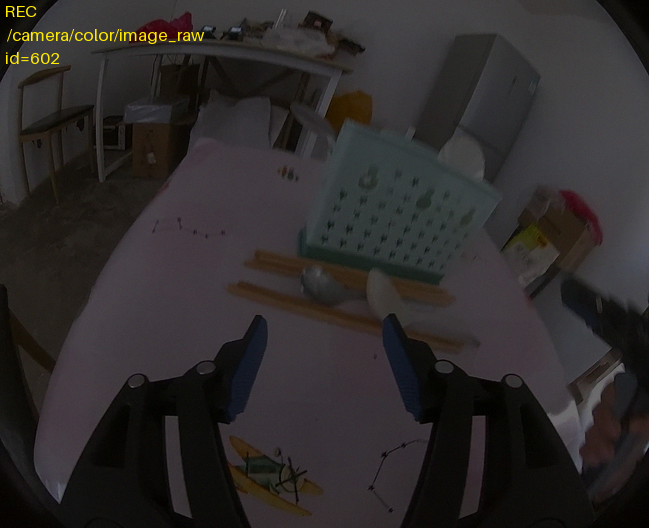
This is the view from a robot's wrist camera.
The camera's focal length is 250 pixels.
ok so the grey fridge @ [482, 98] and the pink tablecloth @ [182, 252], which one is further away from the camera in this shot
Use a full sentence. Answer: When the grey fridge @ [482, 98] and the pink tablecloth @ [182, 252] are compared by camera distance, the farther is the grey fridge.
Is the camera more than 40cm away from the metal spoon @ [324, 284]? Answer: no
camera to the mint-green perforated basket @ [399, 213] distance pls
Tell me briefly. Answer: The depth of the mint-green perforated basket @ [399, 213] is 22.4cm.
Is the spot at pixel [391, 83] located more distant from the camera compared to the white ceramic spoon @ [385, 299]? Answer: yes
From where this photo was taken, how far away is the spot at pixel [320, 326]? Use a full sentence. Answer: The distance between the lens and the spot at pixel [320, 326] is 20.1cm.
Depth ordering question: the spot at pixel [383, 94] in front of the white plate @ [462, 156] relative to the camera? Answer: no
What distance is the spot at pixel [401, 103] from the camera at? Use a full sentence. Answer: From the viewpoint of this photo, the spot at pixel [401, 103] is 177.5cm away.
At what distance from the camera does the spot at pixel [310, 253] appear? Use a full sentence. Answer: The range from the camera to the spot at pixel [310, 253] is 24.8cm.
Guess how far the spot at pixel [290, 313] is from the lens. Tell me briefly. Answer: The spot at pixel [290, 313] sits 20.1cm from the camera.
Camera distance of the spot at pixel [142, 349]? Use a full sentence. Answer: The spot at pixel [142, 349] has a depth from the camera of 13.0cm.
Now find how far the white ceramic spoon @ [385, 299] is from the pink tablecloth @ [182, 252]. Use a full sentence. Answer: From the pink tablecloth @ [182, 252] to the white ceramic spoon @ [385, 299] it is 19.5cm.
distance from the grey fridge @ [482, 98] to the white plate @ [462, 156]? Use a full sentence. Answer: The distance from the grey fridge @ [482, 98] to the white plate @ [462, 156] is 170.6cm.
